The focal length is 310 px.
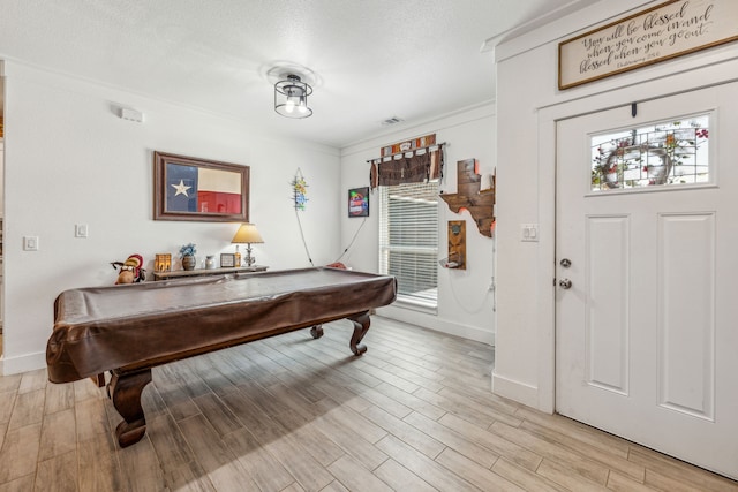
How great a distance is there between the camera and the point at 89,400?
2256 mm

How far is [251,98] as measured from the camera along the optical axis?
334cm

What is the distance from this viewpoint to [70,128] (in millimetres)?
2920

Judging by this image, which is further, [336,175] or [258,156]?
[336,175]

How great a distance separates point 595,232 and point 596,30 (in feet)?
4.08

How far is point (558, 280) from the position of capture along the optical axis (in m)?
2.11

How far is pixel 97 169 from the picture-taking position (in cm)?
306

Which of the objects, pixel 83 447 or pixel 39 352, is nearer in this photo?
pixel 83 447

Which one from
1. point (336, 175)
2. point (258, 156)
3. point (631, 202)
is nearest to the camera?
point (631, 202)

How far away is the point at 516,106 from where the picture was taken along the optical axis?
2.26m

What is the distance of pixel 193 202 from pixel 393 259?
8.91 ft

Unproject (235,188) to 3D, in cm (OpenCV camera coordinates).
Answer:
(-172, -75, 402)

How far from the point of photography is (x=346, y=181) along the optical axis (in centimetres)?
516

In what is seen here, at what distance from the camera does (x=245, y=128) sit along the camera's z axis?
409 centimetres

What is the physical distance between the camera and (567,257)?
207 centimetres

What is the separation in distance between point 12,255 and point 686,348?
16.1ft

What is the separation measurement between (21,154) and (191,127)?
4.81ft

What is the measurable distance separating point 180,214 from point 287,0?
2.61m

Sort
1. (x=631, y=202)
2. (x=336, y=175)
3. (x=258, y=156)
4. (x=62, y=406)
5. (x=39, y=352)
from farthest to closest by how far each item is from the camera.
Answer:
(x=336, y=175), (x=258, y=156), (x=39, y=352), (x=62, y=406), (x=631, y=202)

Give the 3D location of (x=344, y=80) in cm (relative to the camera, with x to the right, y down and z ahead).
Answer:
(-24, -157, 295)

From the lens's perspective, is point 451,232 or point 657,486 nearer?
point 657,486

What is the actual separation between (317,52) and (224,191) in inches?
86.0

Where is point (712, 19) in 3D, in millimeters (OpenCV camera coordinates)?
(1739, -1151, 1574)
